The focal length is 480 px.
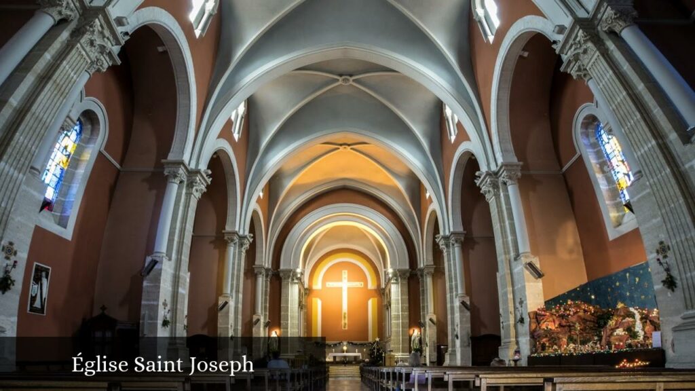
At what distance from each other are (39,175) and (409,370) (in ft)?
21.4

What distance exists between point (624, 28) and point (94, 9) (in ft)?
27.1

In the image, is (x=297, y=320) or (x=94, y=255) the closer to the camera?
(x=94, y=255)

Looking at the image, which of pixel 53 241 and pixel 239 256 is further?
pixel 239 256

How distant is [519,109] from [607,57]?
18.3ft

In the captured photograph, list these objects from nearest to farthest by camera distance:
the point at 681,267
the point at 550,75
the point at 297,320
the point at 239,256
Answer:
the point at 681,267 → the point at 550,75 → the point at 239,256 → the point at 297,320

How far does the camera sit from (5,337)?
6.69m

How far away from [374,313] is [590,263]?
2879 cm

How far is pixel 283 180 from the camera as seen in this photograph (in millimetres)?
24625

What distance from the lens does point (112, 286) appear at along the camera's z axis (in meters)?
12.1

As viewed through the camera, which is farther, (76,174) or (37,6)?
(76,174)

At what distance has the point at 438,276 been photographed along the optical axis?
2414cm

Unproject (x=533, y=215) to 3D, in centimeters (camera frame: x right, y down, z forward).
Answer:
(498, 54, 1298)

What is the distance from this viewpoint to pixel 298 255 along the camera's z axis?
28.4 m

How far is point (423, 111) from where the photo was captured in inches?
752

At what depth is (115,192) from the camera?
12977 millimetres

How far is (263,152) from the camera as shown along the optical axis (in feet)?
66.1

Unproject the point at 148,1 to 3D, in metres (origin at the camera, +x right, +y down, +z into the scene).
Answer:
(-4.11, -4.03, 10.03)

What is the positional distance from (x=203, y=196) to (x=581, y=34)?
14418 millimetres

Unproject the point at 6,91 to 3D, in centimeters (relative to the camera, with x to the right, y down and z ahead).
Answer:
(-456, -138, 648)

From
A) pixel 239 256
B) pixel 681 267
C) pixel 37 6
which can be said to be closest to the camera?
pixel 681 267

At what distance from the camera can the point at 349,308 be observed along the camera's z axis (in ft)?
133

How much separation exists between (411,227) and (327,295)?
17.3 m
